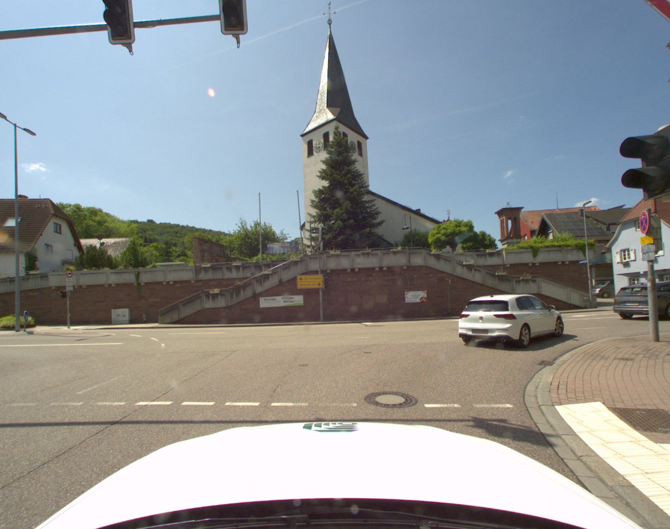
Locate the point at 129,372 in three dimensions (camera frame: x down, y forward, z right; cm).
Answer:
(236, 705, -456)

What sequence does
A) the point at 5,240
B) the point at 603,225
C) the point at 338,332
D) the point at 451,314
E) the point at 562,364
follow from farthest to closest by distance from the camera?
the point at 603,225
the point at 5,240
the point at 451,314
the point at 338,332
the point at 562,364

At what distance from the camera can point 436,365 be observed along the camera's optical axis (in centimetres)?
713

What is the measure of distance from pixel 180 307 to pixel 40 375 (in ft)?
65.8

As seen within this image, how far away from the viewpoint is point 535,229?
51073 mm

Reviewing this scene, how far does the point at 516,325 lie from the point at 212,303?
22.7 m

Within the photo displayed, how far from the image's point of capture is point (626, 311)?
48.6 ft

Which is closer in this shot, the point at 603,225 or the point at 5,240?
the point at 5,240

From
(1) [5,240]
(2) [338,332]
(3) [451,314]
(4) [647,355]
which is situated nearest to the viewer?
(4) [647,355]

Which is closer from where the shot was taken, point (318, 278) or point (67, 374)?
point (67, 374)

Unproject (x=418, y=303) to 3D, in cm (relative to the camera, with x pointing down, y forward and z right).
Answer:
(310, 2646, 662)

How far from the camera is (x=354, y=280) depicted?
1048 inches

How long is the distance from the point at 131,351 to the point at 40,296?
26.1 metres

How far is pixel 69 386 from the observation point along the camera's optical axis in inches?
234

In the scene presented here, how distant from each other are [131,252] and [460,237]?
44794 millimetres

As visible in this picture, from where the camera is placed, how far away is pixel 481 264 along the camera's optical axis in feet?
96.5

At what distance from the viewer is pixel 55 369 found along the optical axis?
763 centimetres

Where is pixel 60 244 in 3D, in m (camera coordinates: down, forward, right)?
(-2.28, 38.15, -31.86)

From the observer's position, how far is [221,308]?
2629cm

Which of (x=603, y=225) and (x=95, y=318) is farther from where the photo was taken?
(x=603, y=225)

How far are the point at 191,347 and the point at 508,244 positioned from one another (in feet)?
106

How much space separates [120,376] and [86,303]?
1104 inches

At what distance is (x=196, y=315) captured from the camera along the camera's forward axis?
26218mm
